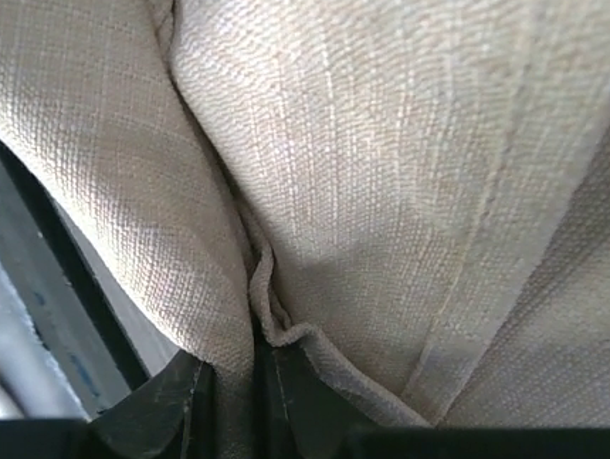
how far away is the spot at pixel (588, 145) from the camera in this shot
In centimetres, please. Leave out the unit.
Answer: 7.3
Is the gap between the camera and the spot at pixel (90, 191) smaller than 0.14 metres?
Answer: Yes
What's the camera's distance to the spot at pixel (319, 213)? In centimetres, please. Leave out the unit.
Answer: 11.1
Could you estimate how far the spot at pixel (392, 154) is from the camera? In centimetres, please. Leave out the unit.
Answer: 9.4
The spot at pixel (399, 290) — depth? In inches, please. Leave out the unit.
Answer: 4.2
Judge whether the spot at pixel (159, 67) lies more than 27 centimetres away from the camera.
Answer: No
